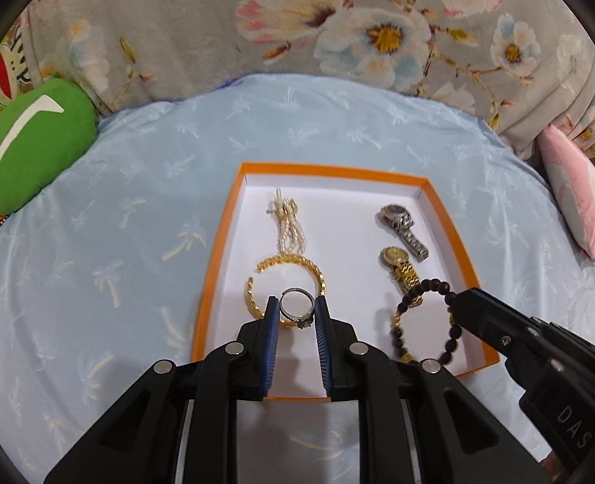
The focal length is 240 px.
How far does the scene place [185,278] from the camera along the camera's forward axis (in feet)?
0.58

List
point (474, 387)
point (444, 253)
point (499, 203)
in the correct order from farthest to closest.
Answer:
point (499, 203)
point (444, 253)
point (474, 387)

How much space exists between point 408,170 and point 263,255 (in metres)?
0.23

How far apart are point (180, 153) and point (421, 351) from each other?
349mm

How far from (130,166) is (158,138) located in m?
0.06

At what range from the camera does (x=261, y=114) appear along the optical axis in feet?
1.09

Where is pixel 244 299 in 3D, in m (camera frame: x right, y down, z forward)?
(-0.039, 0.042, 0.170)

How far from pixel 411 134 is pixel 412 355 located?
12.95 inches

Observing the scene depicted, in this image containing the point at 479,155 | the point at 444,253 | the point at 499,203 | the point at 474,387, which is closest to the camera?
the point at 474,387

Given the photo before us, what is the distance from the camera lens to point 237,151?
11.56 inches

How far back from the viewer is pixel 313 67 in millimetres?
361

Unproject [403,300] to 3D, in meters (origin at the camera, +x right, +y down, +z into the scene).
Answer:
(0.078, 0.043, 0.159)

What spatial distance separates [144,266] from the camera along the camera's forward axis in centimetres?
18.0

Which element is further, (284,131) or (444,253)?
(284,131)

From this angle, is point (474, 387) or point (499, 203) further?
point (499, 203)

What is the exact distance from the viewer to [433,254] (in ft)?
0.68

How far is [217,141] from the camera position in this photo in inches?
11.90

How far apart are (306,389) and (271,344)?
7.3 centimetres

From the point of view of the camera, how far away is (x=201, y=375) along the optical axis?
0.200 ft

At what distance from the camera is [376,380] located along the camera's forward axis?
2.39 inches

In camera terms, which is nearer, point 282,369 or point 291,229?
point 282,369

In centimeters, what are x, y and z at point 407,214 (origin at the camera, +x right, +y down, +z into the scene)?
(10.4, -2.6, 20.9)

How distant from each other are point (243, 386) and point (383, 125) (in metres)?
0.38
